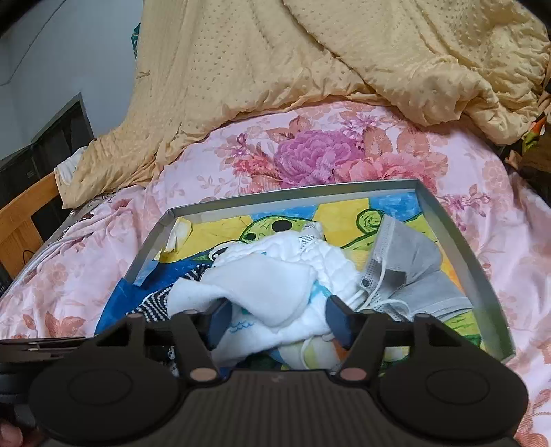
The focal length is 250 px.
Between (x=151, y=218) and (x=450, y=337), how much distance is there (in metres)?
0.42

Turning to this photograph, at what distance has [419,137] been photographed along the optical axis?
0.33 meters

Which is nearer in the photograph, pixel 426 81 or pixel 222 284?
pixel 222 284

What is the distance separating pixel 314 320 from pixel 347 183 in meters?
0.21

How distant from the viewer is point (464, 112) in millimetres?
286

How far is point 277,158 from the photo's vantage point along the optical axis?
388mm

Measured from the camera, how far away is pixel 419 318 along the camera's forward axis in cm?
8.2

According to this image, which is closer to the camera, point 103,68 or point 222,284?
point 222,284

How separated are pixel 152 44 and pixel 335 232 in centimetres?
93.4

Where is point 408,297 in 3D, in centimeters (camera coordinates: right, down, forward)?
(10.0, 4.5, 17.5)

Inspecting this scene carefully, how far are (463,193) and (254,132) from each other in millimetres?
351

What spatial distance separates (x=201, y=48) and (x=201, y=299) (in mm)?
610

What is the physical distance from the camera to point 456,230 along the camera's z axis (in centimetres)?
21.6

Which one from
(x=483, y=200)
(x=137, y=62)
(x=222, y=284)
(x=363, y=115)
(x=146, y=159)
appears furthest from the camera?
(x=137, y=62)

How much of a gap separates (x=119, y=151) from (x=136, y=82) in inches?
15.45

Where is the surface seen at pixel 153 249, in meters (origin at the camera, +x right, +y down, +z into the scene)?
(-0.167, 0.014, 0.312)

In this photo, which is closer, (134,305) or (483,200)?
(134,305)

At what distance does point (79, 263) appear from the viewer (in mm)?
288

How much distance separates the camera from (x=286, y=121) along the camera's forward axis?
0.41 meters

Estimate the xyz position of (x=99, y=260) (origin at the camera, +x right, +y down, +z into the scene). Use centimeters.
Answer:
(-26.3, 3.2, 30.7)

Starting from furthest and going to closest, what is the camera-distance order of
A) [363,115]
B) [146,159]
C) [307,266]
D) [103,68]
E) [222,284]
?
[103,68], [146,159], [363,115], [307,266], [222,284]

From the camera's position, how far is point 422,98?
279mm

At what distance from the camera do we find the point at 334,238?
0.961 feet
